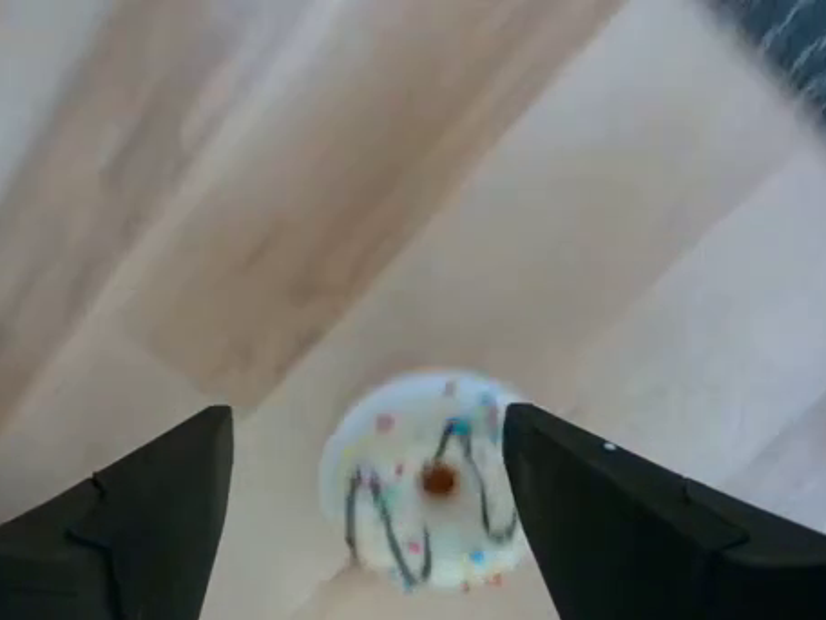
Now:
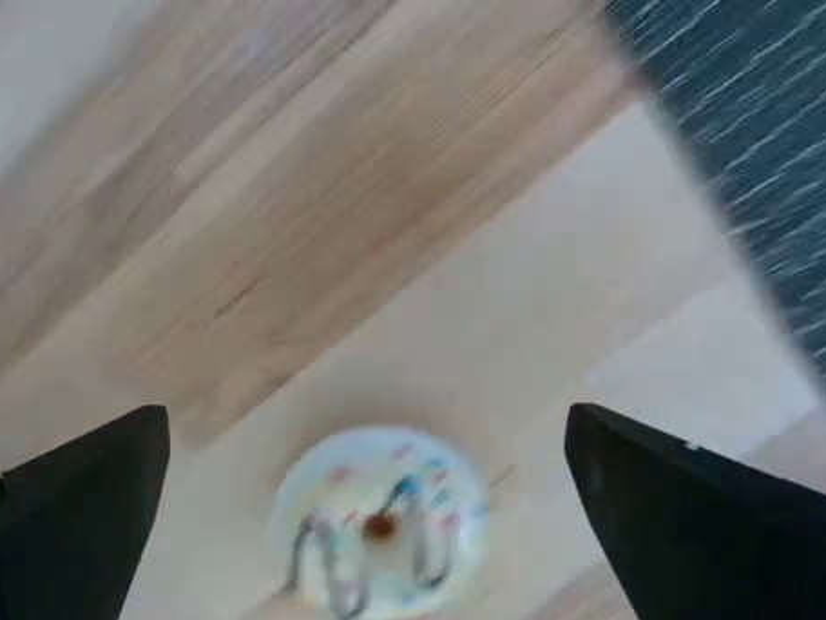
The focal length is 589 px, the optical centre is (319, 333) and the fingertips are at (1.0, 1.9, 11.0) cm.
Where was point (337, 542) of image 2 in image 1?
[392, 495]
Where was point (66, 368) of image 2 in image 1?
[106, 353]
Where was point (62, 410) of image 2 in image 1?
[114, 395]
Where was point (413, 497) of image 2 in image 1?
[468, 439]
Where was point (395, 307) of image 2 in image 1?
[420, 244]
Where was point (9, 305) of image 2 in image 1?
[42, 298]
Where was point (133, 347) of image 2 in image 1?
[166, 319]
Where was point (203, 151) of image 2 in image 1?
[203, 107]
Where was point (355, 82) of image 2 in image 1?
[340, 12]
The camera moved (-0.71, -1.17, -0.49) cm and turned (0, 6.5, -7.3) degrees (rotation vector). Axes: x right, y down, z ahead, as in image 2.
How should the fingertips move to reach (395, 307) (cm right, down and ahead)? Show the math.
Match in image 1: (420, 244)
Lens distortion: small
Corrected for the turn = (420, 244) rotated by (0, -6.5, 7.3) degrees = (363, 254)
Disparity in y = 254 - 307 = -53 px
Pixels from centre = 254 - 333 = -79 px
Depth = (focal length * move down - pixels from centre * move ahead) / disparity = (589 * (-1.17) - (-79) * (-0.49)) / (-53) = (-689.13 - 38.71) / (-53) = -727.84 / (-53) = 13.7 cm
Right of the camera = (x - centre x) * depth / focal length = (395 - 319) * 13.7 / 589 = 1.8 cm
Down from the camera = (y - centre y) * depth / focal length = (307 - 333) * 13.7 / 589 = -0.6 cm
Offset = (right, down, depth) - fingertips = (1.8, -0.6, 13.7) - (1.0, 1.9, 11.0) = (0.8, -2.5, 2.7) cm
Would the fingertips close on that exact spot? no
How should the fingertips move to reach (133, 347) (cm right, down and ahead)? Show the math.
Match in image 1: (166, 319)
Lens distortion: small
Corrected for the turn = (166, 319) rotated by (0, -6.5, 7.3) degrees = (96, 294)
Disparity in y = 294 - 347 = -53 px
Pixels from centre = 294 - 333 = -39 px
Depth = (focal length * move down - pixels from centre * move ahead) / disparity = (589 * (-1.17) - (-39) * (-0.49)) / (-53) = (-689.13 - 19.11) / (-53) = -708.24 / (-53) = 13.4 cm
Right of the camera = (x - centre x) * depth / focal length = (133 - 319) * 13.4 / 589 = -4.2 cm
Down from the camera = (y - centre y) * depth / focal length = (347 - 333) * 13.4 / 589 = 0.3 cm
Offset = (right, down, depth) - fingertips = (-4.2, 0.3, 13.4) - (1.0, 1.9, 11.0) = (-5.2, -1.6, 2.4) cm
Would the fingertips close on that exact spot? no
